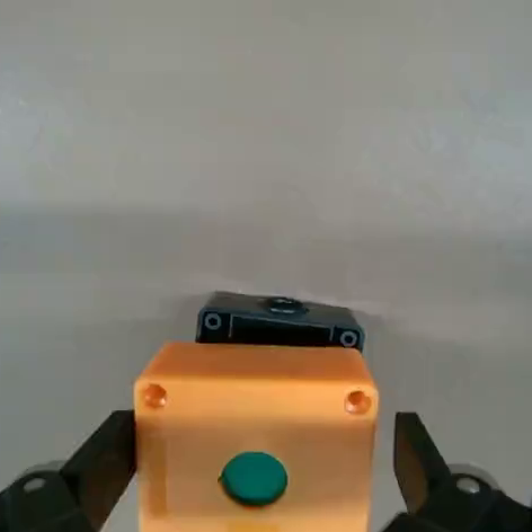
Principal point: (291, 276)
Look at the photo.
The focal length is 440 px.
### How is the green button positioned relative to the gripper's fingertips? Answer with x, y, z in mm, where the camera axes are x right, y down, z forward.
(-3, 12, -21)

